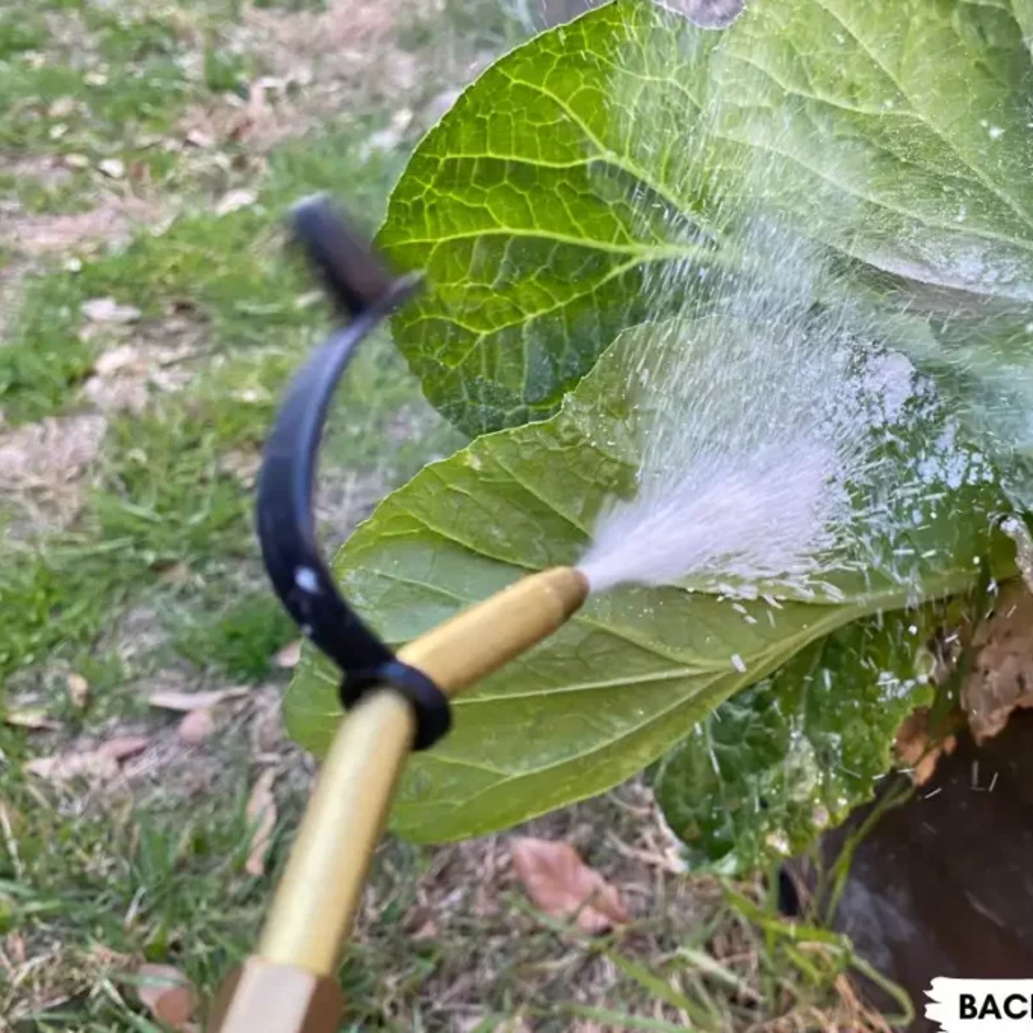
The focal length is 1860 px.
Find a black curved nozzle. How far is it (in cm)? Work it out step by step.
Pixel: (298, 471)
Endpoints: (316, 197), (344, 704)
Span in the image = √((344 − 316)² + (704 − 197)²) = 508 px
Real span ≈ 9.0 cm
Distance = focal length × real span ÷ span in the image = 1860 × 9.0 ÷ 508 = 33.0 cm
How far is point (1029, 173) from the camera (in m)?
0.46
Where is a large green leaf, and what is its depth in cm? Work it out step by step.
Pixel: (622, 631)
Endpoints: (288, 705), (986, 481)
Span in the image = √((986 − 288)² + (705 − 481)²) = 733 px
Real span ≈ 19.0 cm
Distance = focal length × real span ÷ span in the image = 1860 × 19.0 ÷ 733 = 48.2 cm
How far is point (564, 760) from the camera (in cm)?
50.0
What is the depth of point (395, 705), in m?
0.33
